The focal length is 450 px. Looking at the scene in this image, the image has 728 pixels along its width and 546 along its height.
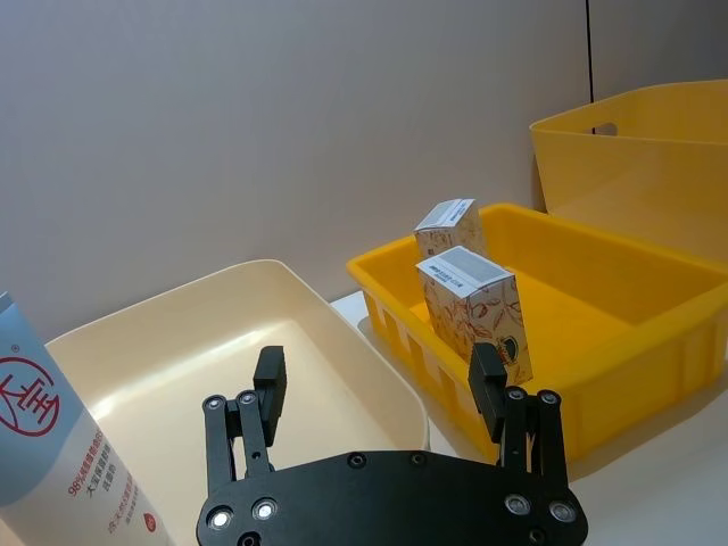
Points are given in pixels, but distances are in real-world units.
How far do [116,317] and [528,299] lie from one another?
1.276 feet

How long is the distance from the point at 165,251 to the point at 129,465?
0.637ft

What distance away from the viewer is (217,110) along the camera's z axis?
1.354 feet

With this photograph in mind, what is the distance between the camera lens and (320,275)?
0.51m

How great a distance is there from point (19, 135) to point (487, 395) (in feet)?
1.37

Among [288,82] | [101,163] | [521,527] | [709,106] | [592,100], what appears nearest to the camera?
[521,527]

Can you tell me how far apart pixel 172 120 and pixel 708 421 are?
0.46 meters

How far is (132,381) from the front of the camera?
0.44 m

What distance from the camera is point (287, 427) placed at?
1.121 feet

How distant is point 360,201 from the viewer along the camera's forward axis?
1.618 feet

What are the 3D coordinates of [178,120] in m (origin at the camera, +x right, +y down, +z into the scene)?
(-0.167, -0.141, 0.403)

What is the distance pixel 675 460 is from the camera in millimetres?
242

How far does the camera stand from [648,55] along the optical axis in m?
0.57

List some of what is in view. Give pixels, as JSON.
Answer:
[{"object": "cream tub", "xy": [308, 305]}]

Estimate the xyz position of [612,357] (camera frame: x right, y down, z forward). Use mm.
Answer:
(125, 41, 222)

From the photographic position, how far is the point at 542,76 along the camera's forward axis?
528mm

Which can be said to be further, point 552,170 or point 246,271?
point 552,170

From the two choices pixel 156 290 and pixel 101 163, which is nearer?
pixel 101 163
